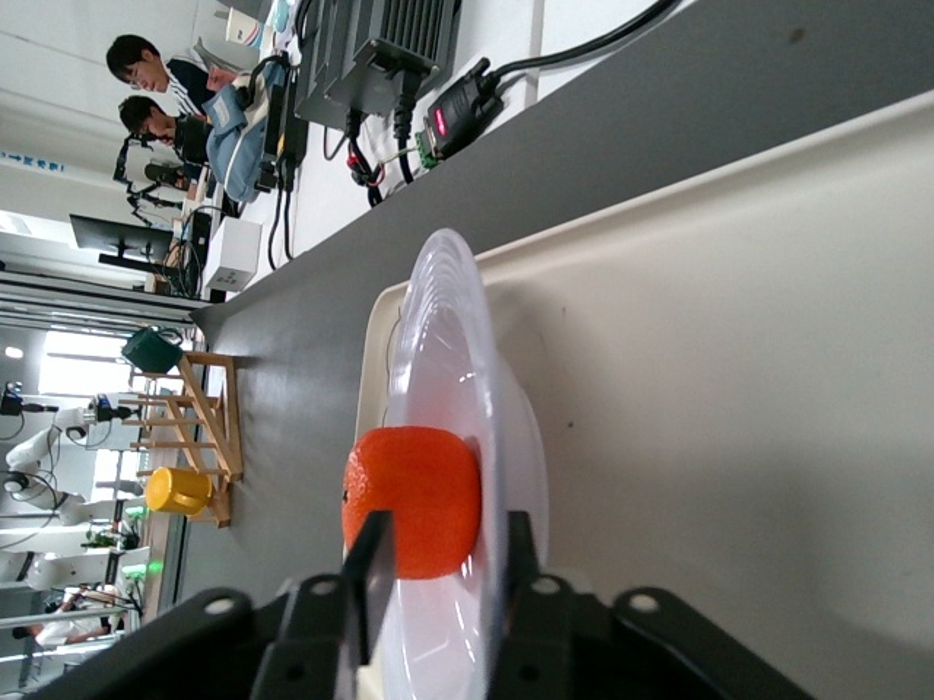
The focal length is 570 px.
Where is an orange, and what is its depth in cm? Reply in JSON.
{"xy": [416, 473], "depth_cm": 20.0}
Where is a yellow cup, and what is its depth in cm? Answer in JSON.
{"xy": [183, 492], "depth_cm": 85.5}
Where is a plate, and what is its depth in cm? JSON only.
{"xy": [453, 382], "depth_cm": 26.3}
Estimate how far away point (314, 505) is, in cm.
51.1
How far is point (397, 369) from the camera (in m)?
0.309
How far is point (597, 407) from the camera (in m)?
0.218
